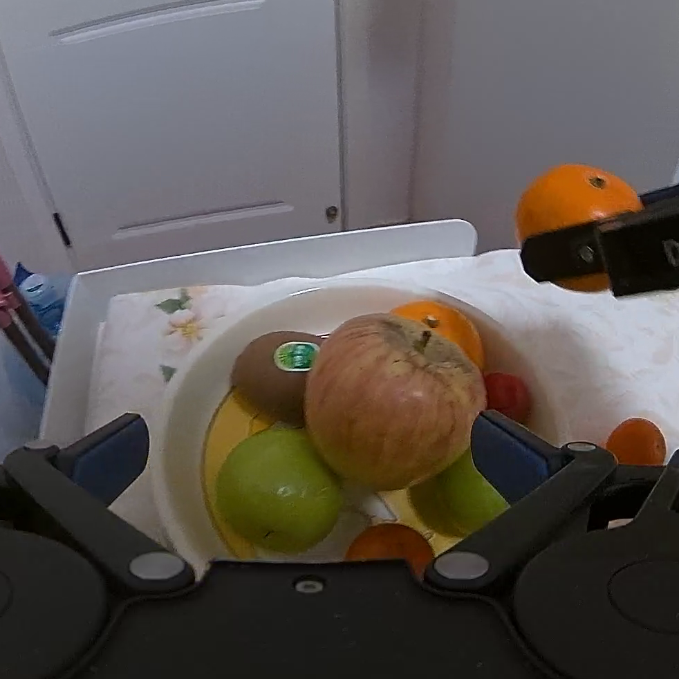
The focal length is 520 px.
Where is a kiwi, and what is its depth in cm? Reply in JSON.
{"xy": [272, 366], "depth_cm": 25.1}
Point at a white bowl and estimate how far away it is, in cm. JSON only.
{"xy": [198, 388], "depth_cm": 26.3}
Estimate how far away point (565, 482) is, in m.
0.080
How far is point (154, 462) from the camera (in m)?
0.222
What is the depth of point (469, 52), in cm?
84.5
